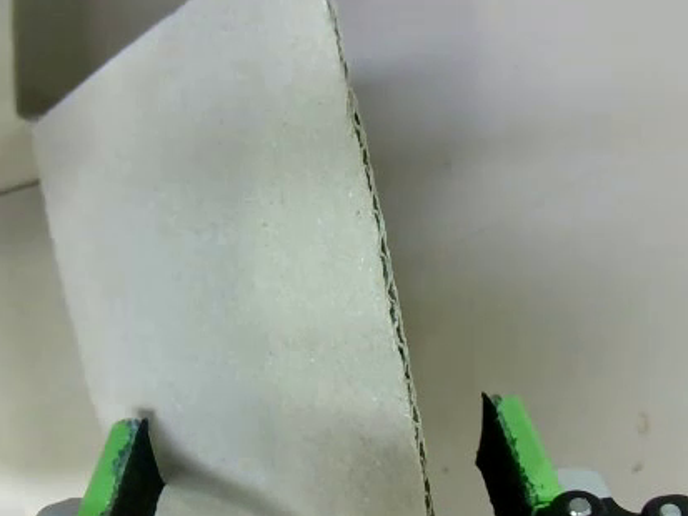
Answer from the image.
depth from camera for the spot at pixel x=562, y=401
Report lengths in centimeters. Answer: 26.4
Depth estimate for the spot at pixel x=92, y=420, please. Report lengths in centimeters. Answer: 28.1
The spot at pixel x=92, y=465 is how far from the spot at pixel x=15, y=195, in centimeters? Answer: 14.5
Depth of the spot at pixel x=15, y=195 from the viewer, in centimeters? Answer: 27.5
Measure how far the spot at pixel x=92, y=420 and the spot at pixel x=543, y=107 are from each other. Report lengths in centimeters. Answer: 26.2
How far is the spot at pixel x=543, y=107 from me, looking through this camera, in centimeters? Answer: 25.3
